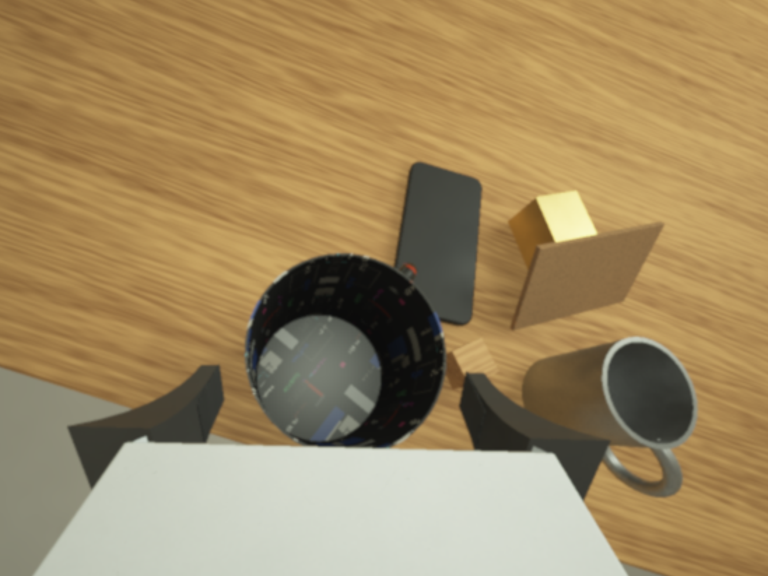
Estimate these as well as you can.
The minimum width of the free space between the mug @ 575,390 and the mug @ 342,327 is 12 centimeters.
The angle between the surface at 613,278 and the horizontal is 53 deg.
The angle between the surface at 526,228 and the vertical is 0 deg.
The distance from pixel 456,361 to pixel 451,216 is 13 centimeters.
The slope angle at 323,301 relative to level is 89 deg.
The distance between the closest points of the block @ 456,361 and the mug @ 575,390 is 4 centimeters.
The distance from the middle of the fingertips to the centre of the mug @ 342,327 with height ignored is 2 centimeters.
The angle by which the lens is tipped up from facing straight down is 26 deg.
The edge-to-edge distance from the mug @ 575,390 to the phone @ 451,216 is 6 centimeters.
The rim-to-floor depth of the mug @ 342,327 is 11 centimeters.
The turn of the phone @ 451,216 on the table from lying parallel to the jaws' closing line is 81 deg.
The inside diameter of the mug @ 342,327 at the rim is 9 centimeters.
